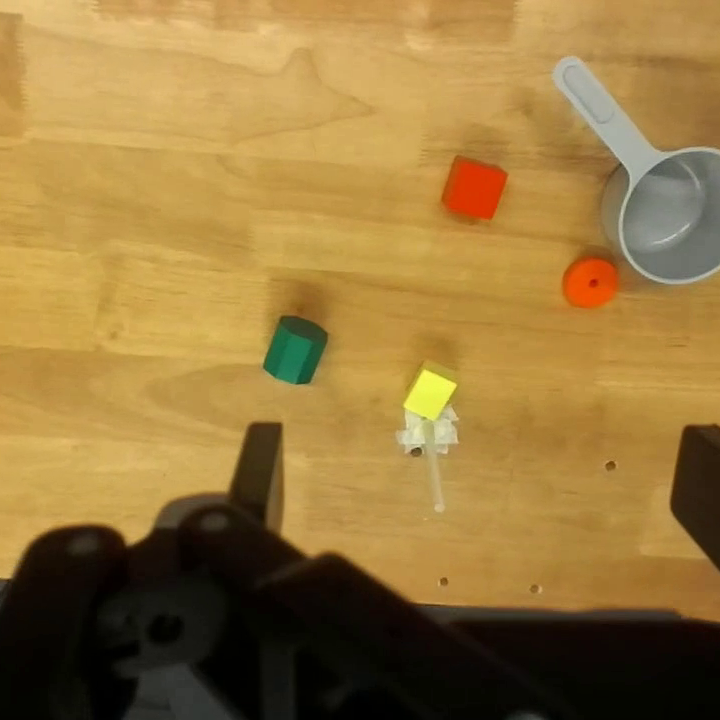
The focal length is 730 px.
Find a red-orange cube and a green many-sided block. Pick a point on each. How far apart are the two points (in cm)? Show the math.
Red-orange cube: at (473, 188), depth ≈ 48.4 cm
Green many-sided block: at (295, 350), depth ≈ 51.8 cm
Gap across the image ≈ 16.0 cm
Depth gap = 51.8 - 48.4 = 3.4 cm
Distance = √(gap across the image² + depth gap²) = √(16.0² + 3.4²) = 16.4 cm
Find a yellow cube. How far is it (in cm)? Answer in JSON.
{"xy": [430, 390], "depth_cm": 53.8}
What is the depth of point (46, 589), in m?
0.097
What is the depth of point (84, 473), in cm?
59.8
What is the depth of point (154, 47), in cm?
47.7
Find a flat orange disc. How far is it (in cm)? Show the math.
Position in the image: (589, 283)
Edge pixels: (561, 281), (619, 281)
Apparent size = 619 - 561 = 58 px
True size ≈ 4.1 cm
Distance = focal length · true size / apparent size = 730 · 4.1 / 58 = 51.6 cm
